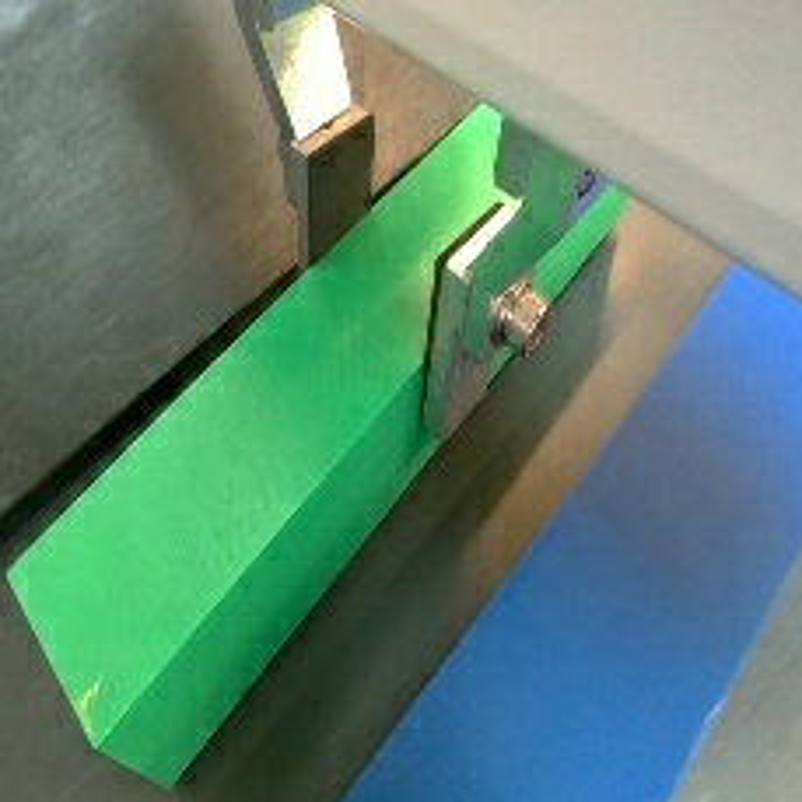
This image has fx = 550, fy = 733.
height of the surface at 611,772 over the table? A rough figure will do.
37 mm
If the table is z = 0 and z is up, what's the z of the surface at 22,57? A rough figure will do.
64 mm
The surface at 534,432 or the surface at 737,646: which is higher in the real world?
The surface at 737,646
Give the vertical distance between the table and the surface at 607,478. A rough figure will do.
37 mm
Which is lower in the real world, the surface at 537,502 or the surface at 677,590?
The surface at 537,502
